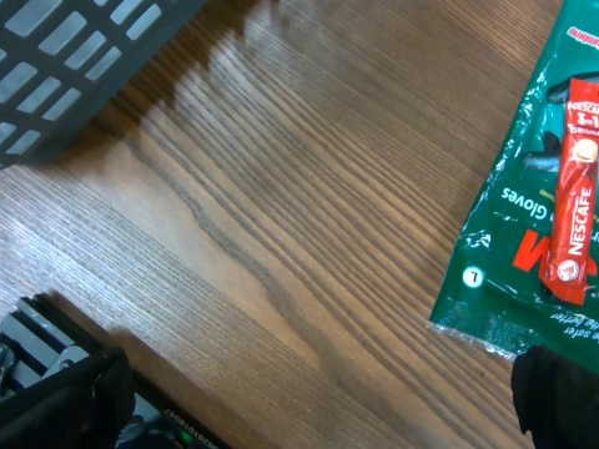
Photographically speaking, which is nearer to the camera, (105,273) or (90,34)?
(90,34)

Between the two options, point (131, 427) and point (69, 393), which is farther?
point (131, 427)

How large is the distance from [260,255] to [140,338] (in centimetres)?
10.7

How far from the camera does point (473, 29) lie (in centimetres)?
29.7

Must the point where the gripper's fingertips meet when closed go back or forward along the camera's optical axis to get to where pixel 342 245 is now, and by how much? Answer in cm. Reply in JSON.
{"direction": "forward", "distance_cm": 20.2}

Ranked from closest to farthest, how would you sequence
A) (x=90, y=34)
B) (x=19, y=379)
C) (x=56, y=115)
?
(x=90, y=34) < (x=56, y=115) < (x=19, y=379)

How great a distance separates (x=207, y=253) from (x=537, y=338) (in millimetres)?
242

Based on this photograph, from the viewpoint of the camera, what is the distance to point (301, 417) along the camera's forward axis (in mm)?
294

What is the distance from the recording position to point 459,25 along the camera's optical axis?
0.297m

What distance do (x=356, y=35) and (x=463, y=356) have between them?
0.826 feet

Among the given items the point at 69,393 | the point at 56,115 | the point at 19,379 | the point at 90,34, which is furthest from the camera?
the point at 19,379

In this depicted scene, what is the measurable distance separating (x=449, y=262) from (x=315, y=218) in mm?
104

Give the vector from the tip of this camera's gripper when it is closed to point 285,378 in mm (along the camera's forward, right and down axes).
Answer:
(201, -16, 79)

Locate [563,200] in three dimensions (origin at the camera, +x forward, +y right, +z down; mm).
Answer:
(269, 184, -17)

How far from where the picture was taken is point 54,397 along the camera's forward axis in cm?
7.3

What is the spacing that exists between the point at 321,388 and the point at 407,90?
23.0 centimetres

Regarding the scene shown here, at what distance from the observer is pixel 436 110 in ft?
0.972

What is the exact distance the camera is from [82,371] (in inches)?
3.23

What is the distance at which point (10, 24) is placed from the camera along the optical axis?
0.191 m

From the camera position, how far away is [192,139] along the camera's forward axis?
1.011 feet

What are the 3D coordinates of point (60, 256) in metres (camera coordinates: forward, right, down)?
(0.311, -0.176, 0.024)

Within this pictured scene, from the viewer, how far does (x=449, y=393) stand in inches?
11.32

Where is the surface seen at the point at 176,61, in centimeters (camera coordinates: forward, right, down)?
(31.1, -9.2, -12.2)

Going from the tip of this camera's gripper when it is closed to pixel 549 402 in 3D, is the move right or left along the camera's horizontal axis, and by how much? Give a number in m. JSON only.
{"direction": "right", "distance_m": 0.047}

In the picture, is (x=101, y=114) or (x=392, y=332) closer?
(x=392, y=332)

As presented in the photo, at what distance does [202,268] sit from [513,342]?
22.7cm

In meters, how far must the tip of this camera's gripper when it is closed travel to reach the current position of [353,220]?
0.209
